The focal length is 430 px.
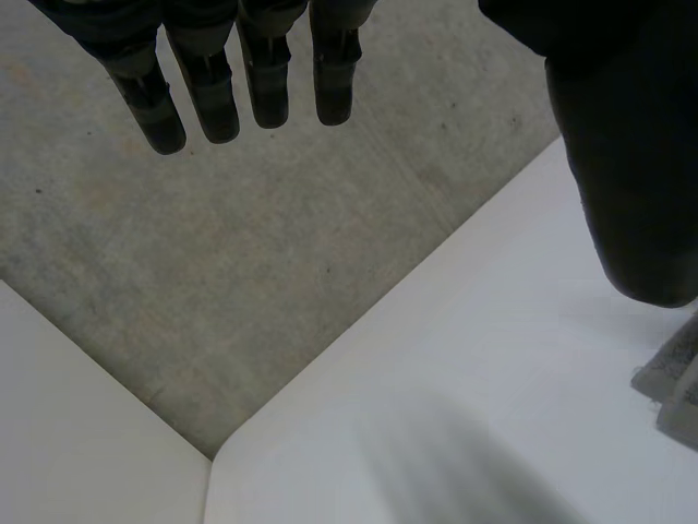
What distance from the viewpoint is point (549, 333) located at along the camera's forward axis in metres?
0.40

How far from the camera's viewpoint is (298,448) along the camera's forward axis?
52.9 cm

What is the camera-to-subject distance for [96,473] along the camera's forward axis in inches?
18.50

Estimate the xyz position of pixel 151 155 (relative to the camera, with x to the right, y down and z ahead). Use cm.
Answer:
(-29.3, -16.2, 62.7)

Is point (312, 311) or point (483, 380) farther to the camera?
point (312, 311)

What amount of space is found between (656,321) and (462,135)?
1.587 feet

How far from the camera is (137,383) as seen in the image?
67.0cm

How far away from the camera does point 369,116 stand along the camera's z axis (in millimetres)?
693

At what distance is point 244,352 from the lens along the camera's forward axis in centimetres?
70.3

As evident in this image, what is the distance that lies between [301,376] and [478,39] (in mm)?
636

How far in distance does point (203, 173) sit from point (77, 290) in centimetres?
25.5

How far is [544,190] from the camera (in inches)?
25.22

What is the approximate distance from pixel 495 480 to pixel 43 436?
453mm

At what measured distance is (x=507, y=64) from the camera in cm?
73.3

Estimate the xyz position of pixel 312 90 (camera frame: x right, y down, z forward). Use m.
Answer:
(-0.059, -0.274, 0.667)

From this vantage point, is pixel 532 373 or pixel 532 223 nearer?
pixel 532 373

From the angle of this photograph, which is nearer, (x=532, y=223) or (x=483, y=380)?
(x=483, y=380)

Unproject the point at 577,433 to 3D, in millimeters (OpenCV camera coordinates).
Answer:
(162, 120, 303)

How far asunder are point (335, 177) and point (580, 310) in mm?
424

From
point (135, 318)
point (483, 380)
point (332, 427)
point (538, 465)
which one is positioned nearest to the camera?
point (538, 465)

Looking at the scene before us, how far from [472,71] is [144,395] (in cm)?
75.7

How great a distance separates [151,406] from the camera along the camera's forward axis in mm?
679

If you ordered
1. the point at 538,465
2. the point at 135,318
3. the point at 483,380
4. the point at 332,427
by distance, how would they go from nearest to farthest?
the point at 538,465, the point at 483,380, the point at 332,427, the point at 135,318
